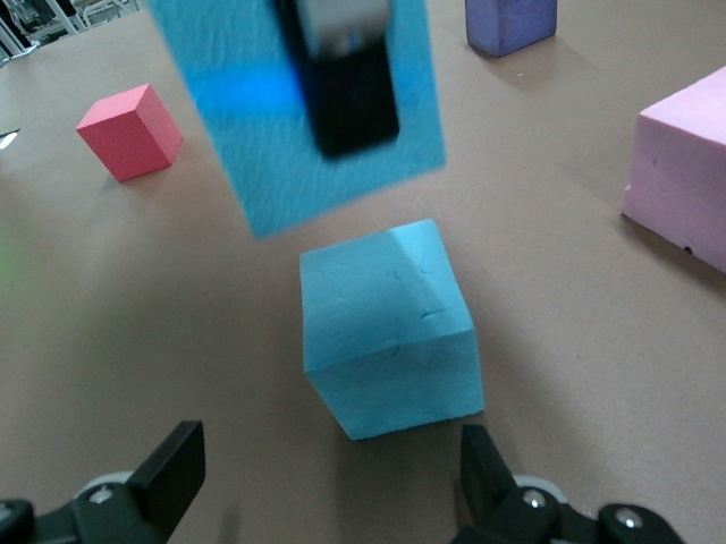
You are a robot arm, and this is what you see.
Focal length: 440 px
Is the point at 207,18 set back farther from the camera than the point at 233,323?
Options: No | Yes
No
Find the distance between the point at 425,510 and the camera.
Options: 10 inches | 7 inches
7 inches
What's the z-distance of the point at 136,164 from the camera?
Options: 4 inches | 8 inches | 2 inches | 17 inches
17 inches
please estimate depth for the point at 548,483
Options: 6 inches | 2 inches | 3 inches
6 inches
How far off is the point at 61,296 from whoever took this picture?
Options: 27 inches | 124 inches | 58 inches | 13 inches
13 inches
